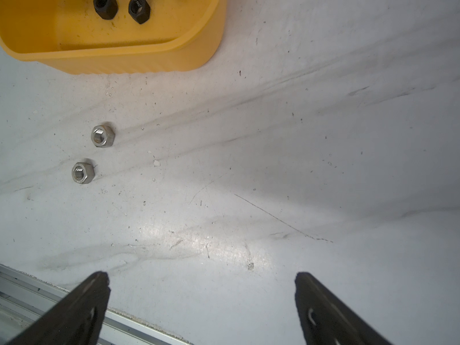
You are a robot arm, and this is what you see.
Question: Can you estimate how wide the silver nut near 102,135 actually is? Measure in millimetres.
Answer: 28 millimetres

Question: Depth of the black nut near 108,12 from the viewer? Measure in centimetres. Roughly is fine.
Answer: 23 centimetres

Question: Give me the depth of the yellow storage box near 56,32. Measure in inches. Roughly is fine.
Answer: 10 inches

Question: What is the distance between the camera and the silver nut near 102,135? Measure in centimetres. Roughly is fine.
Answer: 24 centimetres

